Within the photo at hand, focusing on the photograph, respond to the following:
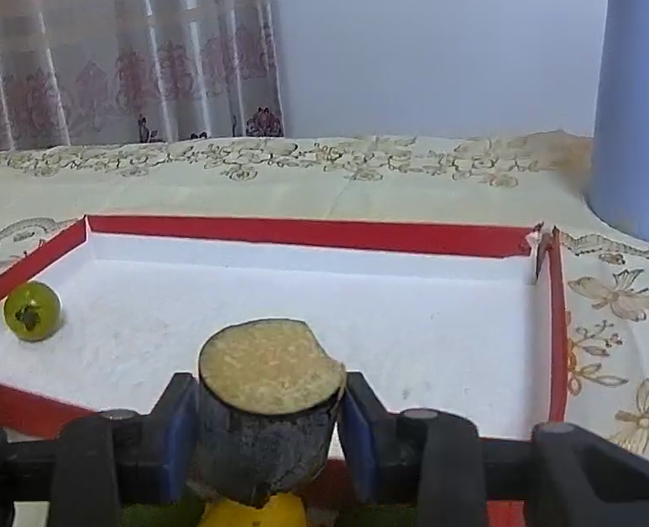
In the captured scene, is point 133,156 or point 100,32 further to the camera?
point 100,32

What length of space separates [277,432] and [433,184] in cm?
43.6

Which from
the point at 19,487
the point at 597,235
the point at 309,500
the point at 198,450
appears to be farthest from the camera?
the point at 597,235

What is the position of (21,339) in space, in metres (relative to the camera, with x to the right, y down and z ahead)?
(-0.179, 0.047, 0.341)

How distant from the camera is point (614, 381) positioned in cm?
27.6

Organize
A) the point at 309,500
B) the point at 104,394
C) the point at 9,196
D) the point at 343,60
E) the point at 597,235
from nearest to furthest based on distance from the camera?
the point at 309,500 → the point at 104,394 → the point at 597,235 → the point at 9,196 → the point at 343,60

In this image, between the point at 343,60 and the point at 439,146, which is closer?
the point at 439,146

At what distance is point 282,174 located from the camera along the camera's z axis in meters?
0.57

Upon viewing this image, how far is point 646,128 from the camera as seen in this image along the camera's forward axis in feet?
1.27

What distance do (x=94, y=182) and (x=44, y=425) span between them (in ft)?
1.29

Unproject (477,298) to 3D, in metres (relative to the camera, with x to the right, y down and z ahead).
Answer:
(0.086, 0.020, 0.347)

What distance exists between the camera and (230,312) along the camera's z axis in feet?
1.17

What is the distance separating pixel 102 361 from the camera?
1.049 feet

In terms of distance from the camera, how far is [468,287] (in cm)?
35.9

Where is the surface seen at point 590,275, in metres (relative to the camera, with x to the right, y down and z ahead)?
(0.168, 0.009, 0.370)

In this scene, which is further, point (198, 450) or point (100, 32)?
point (100, 32)

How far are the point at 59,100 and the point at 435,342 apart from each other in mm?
956

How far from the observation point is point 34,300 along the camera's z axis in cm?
32.9

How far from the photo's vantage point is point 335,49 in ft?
4.27

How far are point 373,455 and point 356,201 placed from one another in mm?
415

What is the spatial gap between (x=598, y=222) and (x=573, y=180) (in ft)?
0.27

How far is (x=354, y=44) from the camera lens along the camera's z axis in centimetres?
126.8

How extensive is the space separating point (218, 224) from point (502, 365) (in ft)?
0.68
